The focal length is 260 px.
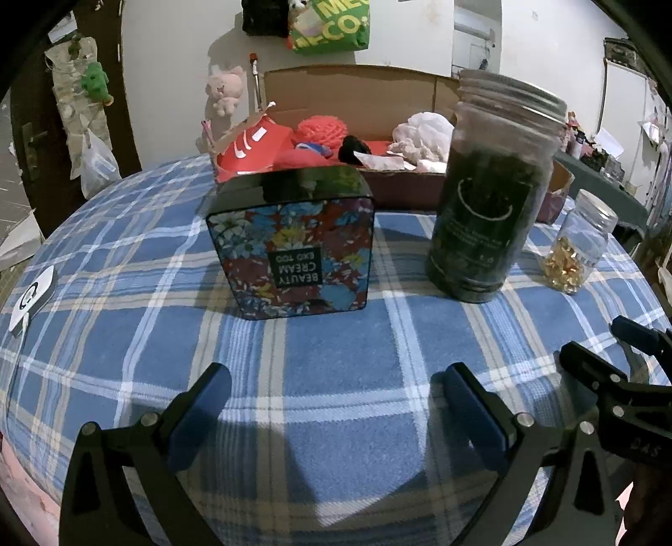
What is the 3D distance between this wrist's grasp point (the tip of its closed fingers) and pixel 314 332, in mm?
18

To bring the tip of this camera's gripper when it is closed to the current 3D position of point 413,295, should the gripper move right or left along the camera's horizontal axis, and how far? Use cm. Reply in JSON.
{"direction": "right", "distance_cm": 4.5}

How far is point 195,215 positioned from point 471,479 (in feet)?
0.919

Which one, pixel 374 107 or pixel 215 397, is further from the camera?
pixel 374 107

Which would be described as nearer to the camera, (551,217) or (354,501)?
(354,501)

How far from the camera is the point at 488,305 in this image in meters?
0.141

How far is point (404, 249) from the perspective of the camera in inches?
6.86

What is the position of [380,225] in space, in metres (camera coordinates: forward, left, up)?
(0.193, -0.034, 0.051)

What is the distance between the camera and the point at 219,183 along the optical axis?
17.8 centimetres

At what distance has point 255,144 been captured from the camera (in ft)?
0.891

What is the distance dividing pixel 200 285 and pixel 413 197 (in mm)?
176

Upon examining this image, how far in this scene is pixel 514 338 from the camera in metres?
0.122

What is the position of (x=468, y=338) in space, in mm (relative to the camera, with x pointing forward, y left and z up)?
(124, -71, -25)

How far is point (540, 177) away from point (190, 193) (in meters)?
0.321

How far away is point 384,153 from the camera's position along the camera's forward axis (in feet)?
1.086

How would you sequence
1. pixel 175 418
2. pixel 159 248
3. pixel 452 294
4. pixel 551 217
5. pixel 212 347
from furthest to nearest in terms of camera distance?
pixel 551 217 > pixel 159 248 > pixel 452 294 > pixel 212 347 > pixel 175 418

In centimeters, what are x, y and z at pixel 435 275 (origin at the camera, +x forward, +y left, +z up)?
(15.0, -6.1, 1.0)

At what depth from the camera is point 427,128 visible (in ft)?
0.996

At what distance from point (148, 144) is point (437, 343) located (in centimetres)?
169.9

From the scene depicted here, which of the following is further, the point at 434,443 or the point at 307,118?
the point at 307,118

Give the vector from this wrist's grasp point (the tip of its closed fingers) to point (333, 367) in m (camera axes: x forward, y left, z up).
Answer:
(-0.015, 0.001, 0.000)

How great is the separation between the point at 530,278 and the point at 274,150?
0.998 ft

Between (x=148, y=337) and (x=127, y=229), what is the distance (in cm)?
17.9

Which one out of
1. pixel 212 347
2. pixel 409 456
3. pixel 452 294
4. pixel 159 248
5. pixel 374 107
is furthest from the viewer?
pixel 374 107

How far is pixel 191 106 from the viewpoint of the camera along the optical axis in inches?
36.17

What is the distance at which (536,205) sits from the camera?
0.095 meters

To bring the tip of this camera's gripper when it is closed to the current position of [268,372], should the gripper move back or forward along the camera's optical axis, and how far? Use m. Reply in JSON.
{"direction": "back", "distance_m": 0.018}
